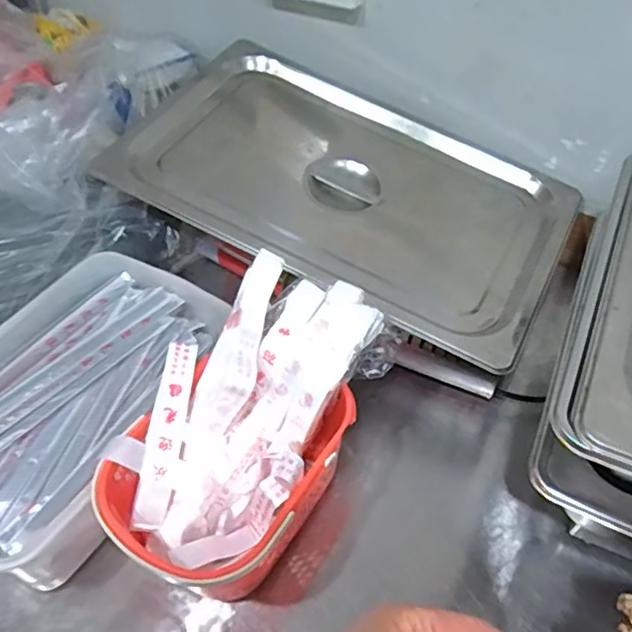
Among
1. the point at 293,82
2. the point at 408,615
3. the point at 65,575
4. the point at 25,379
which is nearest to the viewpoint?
the point at 408,615

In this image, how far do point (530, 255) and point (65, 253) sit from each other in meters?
0.542

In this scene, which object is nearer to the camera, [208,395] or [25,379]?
[208,395]

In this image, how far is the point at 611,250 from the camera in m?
0.476

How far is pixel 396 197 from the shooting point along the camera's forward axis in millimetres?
705

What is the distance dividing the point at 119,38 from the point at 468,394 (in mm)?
716

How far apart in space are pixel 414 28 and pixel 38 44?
586 mm

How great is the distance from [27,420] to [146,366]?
12.5cm

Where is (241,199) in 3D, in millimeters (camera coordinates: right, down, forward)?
(-90, -141, 693)

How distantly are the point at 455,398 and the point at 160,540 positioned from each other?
351 mm

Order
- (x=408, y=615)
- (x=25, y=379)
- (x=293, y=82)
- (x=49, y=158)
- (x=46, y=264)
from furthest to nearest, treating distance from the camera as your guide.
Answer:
(x=293, y=82) > (x=49, y=158) > (x=46, y=264) > (x=25, y=379) > (x=408, y=615)

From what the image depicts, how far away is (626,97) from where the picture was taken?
2.218 feet

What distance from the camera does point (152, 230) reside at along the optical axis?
72.8cm

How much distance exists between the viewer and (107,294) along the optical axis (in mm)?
678

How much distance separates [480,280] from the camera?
648 millimetres

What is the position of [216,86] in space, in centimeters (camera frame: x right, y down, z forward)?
(-13.8, -31.9, 79.3)

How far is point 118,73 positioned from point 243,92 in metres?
0.172

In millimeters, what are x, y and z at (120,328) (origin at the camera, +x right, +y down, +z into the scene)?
(-219, 14, 640)

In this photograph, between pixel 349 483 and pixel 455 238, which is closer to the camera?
pixel 349 483

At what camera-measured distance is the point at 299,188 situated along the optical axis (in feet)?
2.304

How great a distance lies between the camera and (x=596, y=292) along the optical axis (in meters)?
0.444

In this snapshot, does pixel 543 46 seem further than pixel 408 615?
Yes

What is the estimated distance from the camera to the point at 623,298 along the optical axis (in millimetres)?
430
